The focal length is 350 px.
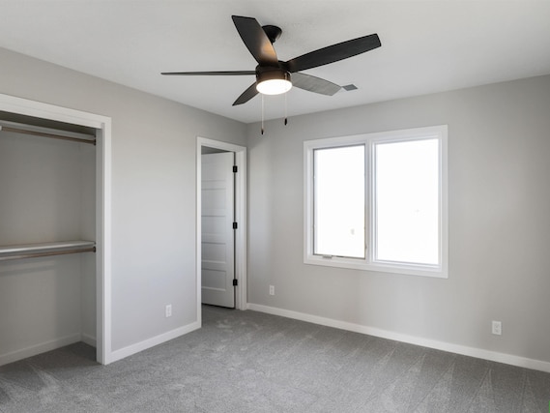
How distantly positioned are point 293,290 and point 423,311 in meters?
1.61

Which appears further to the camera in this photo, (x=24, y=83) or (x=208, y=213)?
(x=208, y=213)

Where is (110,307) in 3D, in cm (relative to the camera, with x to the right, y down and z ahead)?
(-152, 93, 329)

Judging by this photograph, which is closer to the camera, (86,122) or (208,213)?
(86,122)

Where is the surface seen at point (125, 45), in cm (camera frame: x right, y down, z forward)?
(-107, -115, 254)

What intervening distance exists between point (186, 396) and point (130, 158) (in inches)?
86.0

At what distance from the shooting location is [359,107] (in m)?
3.97

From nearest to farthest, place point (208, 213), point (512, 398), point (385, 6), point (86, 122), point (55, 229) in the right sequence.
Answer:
point (385, 6) → point (512, 398) → point (86, 122) → point (55, 229) → point (208, 213)

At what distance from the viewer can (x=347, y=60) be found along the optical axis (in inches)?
107

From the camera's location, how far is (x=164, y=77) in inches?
124

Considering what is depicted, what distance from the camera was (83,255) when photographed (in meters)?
3.88

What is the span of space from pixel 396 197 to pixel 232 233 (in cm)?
228

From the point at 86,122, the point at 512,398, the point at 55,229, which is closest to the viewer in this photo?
the point at 512,398

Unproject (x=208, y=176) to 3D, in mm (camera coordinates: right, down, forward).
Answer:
(-969, -438, 5120)

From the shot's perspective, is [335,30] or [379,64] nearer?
[335,30]

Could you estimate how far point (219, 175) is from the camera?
500 centimetres

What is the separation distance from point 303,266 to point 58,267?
272 centimetres

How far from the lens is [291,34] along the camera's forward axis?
2.31 m

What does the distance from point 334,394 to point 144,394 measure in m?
1.46

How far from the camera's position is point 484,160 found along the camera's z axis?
3.23 m

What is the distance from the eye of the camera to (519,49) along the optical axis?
2490 millimetres

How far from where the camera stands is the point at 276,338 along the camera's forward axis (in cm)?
381

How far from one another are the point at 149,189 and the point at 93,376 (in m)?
1.75
